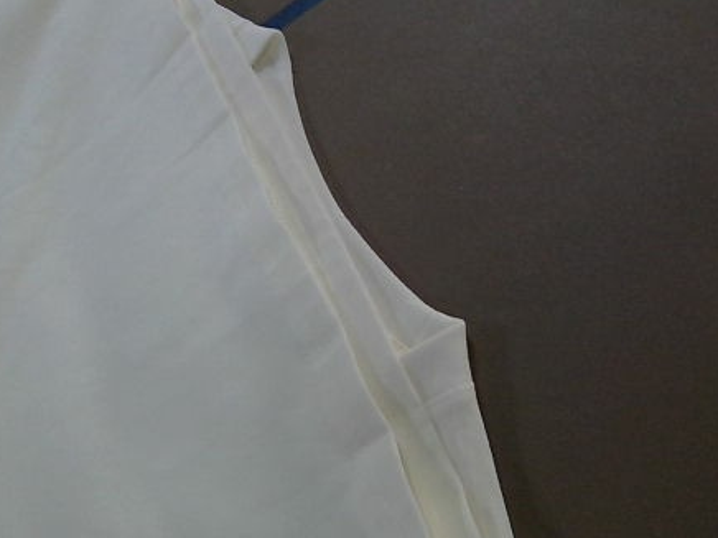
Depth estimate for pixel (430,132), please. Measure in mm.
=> Roughly 310 millimetres.
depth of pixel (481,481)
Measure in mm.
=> Roughly 257 millimetres.
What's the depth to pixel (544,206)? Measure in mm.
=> Roughly 281 millimetres.
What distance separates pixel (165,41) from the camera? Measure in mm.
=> Roughly 383 millimetres.
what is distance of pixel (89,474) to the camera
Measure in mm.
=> Roughly 321 millimetres.
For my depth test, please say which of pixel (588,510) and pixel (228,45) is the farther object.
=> Pixel (228,45).
